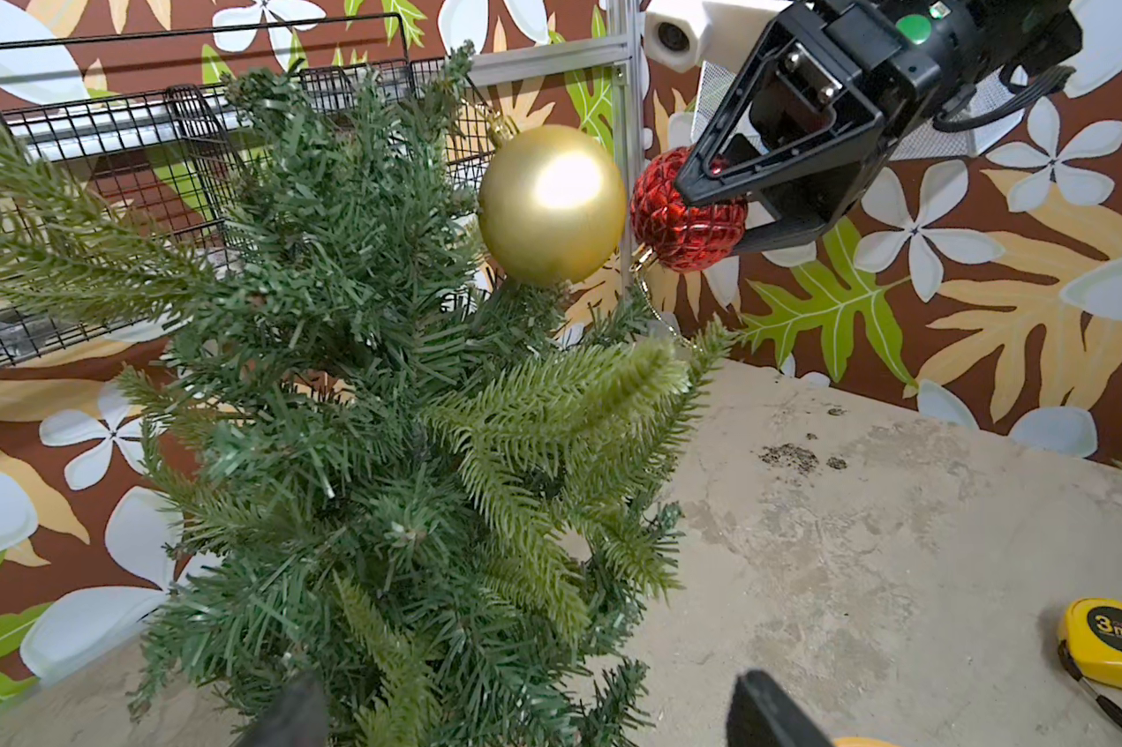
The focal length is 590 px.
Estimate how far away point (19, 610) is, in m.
0.51
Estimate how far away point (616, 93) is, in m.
0.85
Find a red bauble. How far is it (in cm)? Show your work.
Pixel: (681, 225)
Edges: (642, 173), (726, 256)
Size in pixels = √((726 − 642)² + (256 − 173)²) = 118 px
True size ≈ 5.4 cm
Depth = focal length × true size / size in pixels = 590 × 5.4 / 118 = 27.0 cm
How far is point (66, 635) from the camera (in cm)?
53.4
